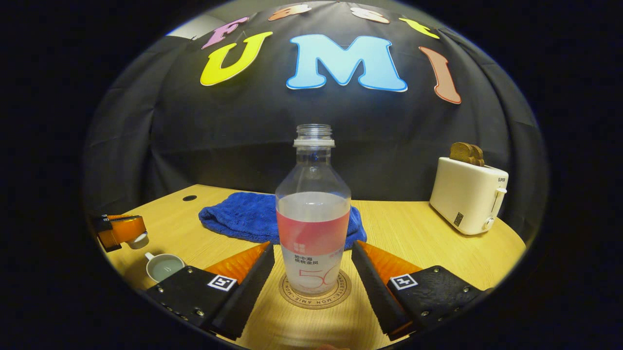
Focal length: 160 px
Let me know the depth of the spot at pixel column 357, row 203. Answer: Depth: 424 mm.
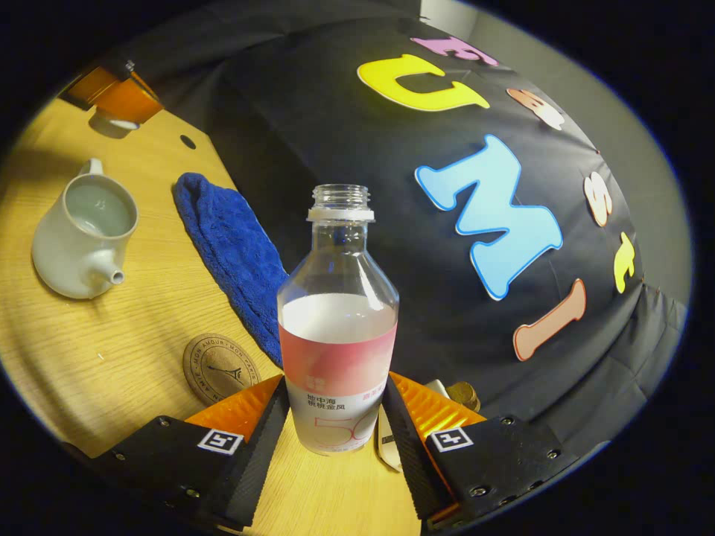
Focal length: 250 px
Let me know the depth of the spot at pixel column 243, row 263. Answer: Depth: 285 mm.
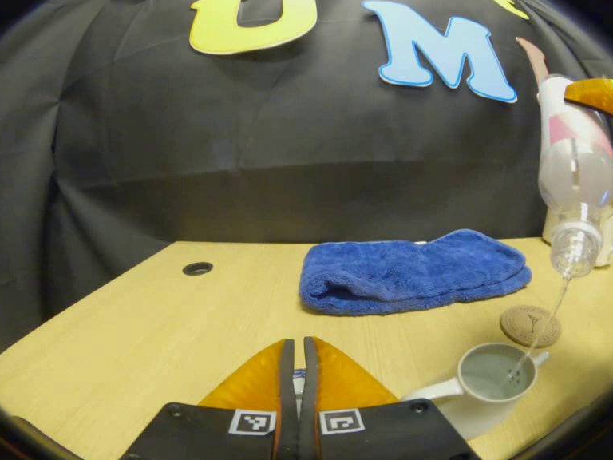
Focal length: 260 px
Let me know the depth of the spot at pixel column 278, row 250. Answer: Depth: 527 mm.
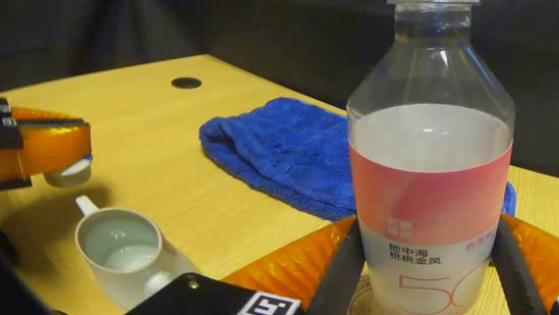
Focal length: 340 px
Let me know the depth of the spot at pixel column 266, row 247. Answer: Depth: 275 mm.
